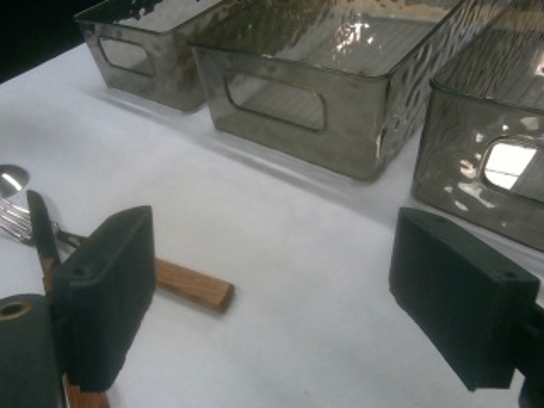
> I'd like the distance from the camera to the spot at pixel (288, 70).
22.5 cm
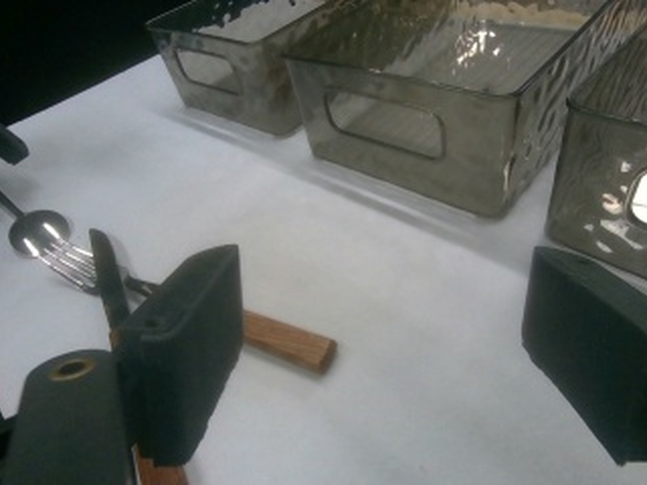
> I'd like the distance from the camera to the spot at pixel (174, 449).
7.1 cm
